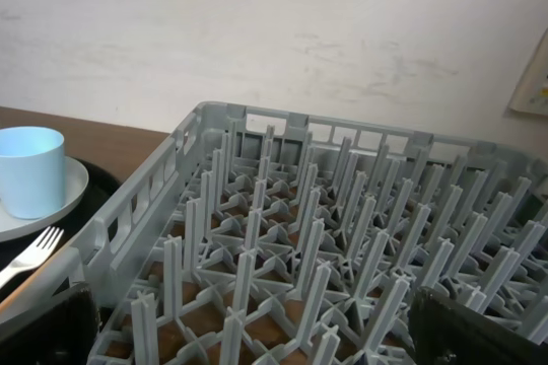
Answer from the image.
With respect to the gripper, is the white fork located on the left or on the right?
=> left
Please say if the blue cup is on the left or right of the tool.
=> left
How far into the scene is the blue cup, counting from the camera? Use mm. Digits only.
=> 328
